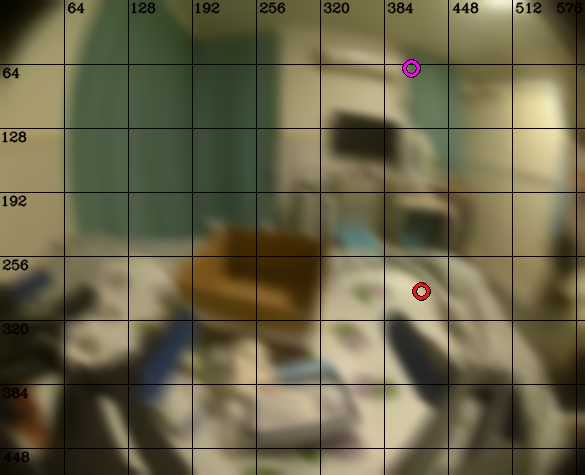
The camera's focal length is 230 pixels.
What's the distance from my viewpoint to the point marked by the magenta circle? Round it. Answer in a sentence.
From the lens, the point marked by the magenta circle is about 1.7 meters away.
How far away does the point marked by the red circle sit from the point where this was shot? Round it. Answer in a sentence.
The image puts the point marked by the red circle at a depth of 0.4 meters.
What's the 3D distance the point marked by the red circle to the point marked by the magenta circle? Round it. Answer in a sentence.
distance from the point marked by the red circle to the point marked by the magenta circle is roughly 2.7 meters
